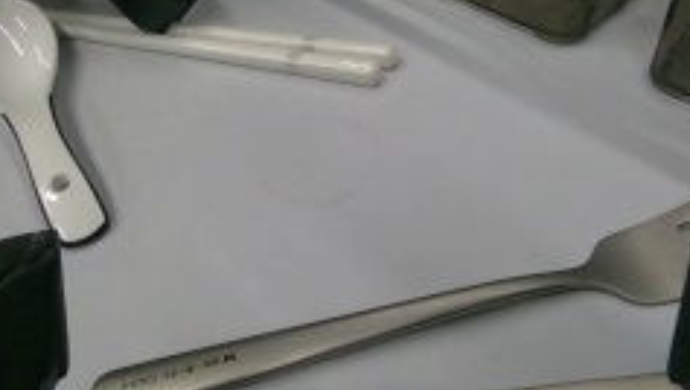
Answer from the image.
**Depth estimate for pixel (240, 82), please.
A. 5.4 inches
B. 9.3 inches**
B. 9.3 inches

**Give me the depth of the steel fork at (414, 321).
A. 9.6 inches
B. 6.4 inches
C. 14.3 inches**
B. 6.4 inches

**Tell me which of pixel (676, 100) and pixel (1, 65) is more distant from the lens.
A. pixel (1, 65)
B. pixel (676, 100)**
A. pixel (1, 65)

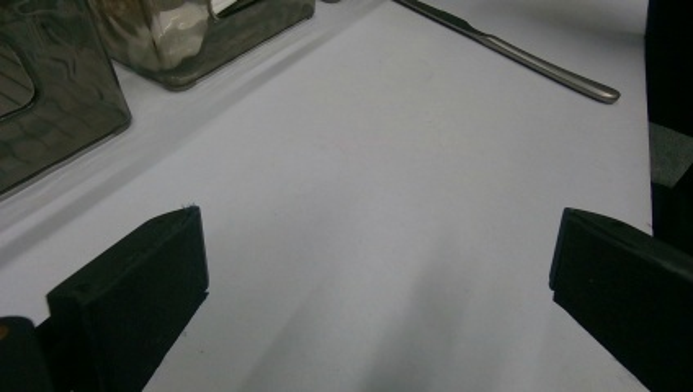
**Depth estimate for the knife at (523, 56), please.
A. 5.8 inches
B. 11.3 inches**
B. 11.3 inches

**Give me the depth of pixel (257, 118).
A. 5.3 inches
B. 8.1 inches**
B. 8.1 inches

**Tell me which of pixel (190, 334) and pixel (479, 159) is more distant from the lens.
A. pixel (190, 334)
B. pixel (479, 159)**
B. pixel (479, 159)

